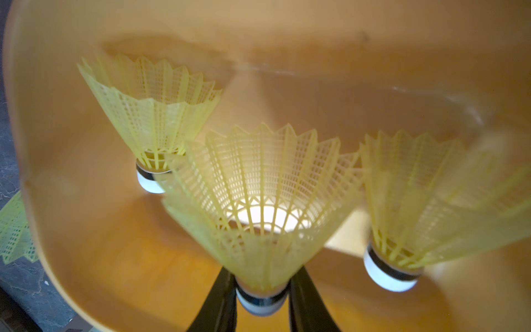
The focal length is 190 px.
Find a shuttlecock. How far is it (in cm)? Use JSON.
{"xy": [157, 103], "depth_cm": 8.1}
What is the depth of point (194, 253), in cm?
15.3
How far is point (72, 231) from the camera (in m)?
0.115
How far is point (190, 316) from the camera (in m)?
0.114
